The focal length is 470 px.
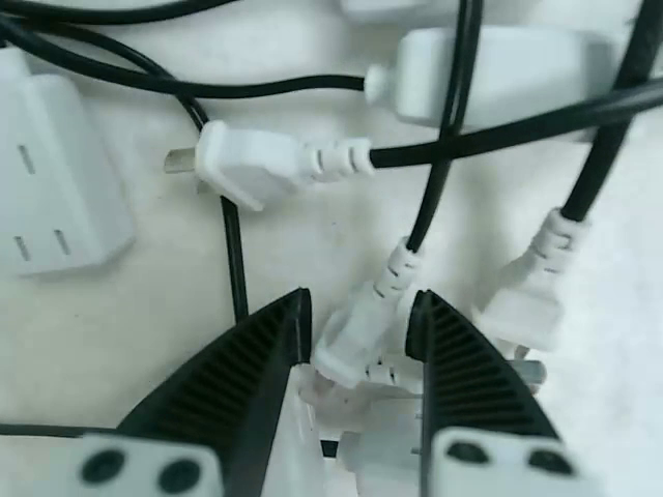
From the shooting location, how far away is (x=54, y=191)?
0.133 metres

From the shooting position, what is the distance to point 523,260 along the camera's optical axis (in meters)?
0.125

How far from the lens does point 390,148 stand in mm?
106

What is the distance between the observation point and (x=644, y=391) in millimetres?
139

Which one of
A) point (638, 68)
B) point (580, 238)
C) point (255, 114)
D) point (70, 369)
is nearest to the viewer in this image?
point (638, 68)

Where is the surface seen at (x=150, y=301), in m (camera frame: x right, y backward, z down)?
(-0.057, -0.154, 0.020)

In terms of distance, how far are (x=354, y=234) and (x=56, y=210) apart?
0.280ft

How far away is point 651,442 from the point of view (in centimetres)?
14.3

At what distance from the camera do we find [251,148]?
0.119 metres

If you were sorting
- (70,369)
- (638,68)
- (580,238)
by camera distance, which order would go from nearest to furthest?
(638,68) → (580,238) → (70,369)

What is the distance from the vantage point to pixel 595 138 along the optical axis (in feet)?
0.321

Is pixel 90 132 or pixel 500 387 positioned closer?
pixel 500 387

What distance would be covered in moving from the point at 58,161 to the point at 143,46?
4.0 cm

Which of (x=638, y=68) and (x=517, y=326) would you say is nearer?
(x=638, y=68)

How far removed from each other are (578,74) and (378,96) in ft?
0.146

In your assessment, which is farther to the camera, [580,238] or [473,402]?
[580,238]

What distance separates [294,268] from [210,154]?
4.3 cm

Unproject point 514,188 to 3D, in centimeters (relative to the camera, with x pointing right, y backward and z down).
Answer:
(5.2, -12.9, -1.4)

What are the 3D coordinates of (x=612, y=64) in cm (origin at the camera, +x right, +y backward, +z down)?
(5.7, -9.3, -3.5)

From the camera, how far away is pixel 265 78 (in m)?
0.130

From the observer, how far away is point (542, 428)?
0.081 m

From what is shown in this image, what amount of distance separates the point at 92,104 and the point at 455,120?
105 mm

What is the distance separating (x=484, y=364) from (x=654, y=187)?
0.231ft
